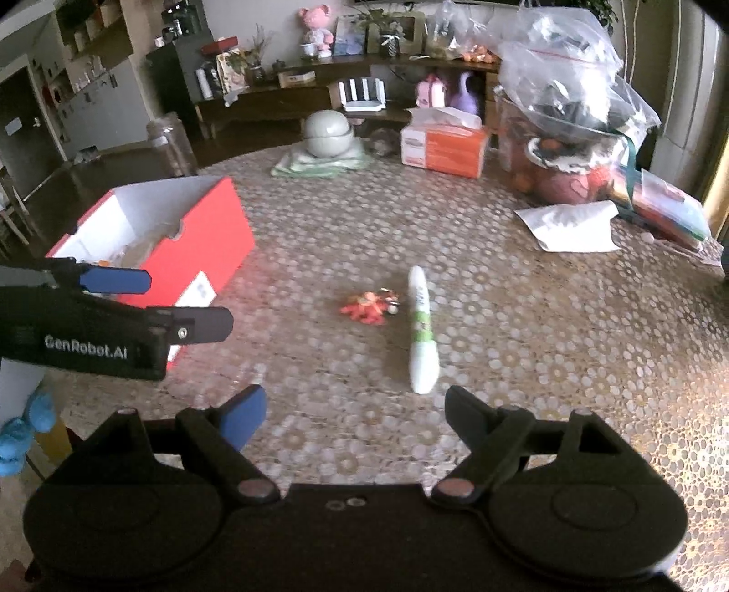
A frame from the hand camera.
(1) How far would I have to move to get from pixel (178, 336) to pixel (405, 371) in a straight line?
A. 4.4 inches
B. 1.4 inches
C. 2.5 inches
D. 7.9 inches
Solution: D. 7.9 inches
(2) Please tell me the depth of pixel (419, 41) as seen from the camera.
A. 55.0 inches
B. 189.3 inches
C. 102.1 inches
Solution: A. 55.0 inches
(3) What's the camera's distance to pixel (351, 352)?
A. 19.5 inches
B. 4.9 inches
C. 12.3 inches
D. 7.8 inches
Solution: C. 12.3 inches
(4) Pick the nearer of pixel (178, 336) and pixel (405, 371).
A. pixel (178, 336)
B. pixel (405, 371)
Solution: A. pixel (178, 336)
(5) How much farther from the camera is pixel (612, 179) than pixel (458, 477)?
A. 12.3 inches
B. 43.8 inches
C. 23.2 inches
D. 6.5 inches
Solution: A. 12.3 inches
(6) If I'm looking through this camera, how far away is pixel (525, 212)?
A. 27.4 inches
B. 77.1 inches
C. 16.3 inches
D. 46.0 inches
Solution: C. 16.3 inches
